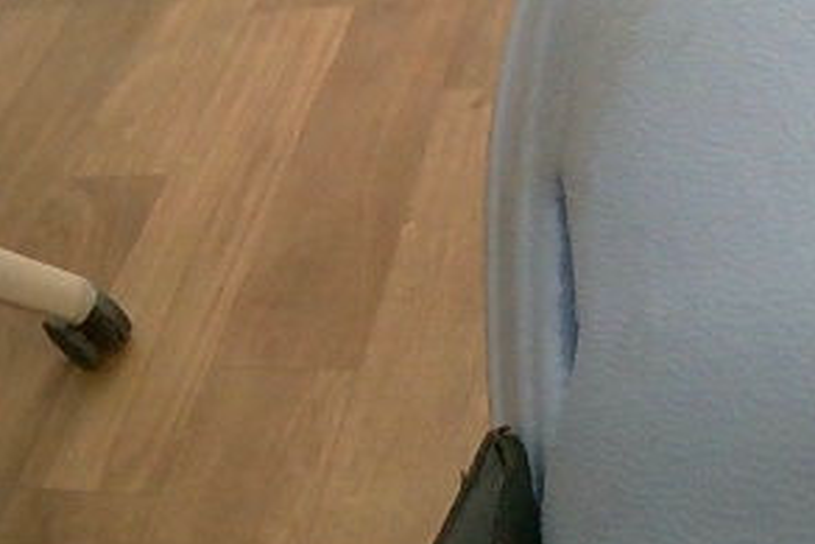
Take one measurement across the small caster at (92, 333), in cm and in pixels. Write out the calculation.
Actual size ≈ 5.2 cm
Edge pixels: (59, 351), (126, 316)
Size in pixels = √((126 - 59)² + (351 - 316)²) = 76 px
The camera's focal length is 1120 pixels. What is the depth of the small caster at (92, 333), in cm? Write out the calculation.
Distance from the camera = focal length · actual size / size in pixels = 1120 · 5.2 / 76 = 76.6 cm
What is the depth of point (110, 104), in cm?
103.1
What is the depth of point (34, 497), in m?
0.74
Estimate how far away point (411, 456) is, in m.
0.68
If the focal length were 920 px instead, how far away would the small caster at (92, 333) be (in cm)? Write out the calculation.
Distance from the camera = focal length · actual size / size in pixels = 920 · 5.2 / 76 = 62.9 cm
